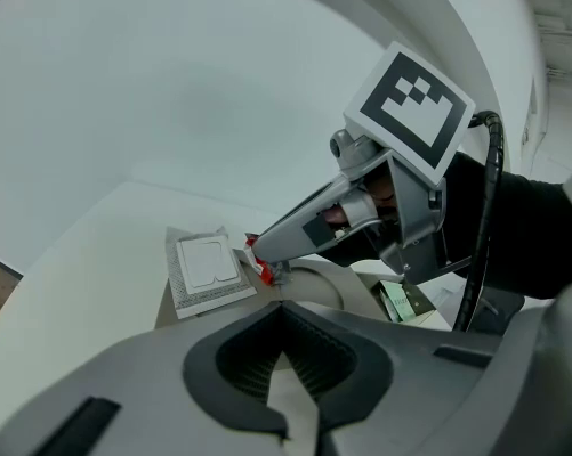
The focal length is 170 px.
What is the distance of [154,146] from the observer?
31.0cm

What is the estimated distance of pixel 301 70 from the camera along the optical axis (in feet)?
1.00

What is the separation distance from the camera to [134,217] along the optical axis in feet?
0.80

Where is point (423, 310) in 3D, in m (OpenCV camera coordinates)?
(0.292, 0.180, 0.297)

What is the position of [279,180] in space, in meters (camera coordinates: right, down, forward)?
(-0.018, -0.126, 0.444)

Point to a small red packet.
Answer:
(254, 261)

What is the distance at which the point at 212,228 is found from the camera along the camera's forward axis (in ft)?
1.05

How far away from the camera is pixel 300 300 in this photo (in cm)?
17.3

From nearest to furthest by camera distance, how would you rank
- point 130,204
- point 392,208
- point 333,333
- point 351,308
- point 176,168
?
point 333,333 < point 392,208 < point 351,308 < point 130,204 < point 176,168

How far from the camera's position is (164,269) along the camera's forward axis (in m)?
0.20

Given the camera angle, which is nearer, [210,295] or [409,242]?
[409,242]

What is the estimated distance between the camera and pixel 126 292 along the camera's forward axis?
0.15 m

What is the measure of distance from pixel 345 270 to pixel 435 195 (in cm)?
18.5

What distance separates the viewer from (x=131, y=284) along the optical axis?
0.16 m

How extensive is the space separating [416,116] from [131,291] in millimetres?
299

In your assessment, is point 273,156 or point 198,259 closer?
point 198,259

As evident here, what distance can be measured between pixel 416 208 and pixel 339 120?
1.352ft

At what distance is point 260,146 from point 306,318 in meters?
0.39
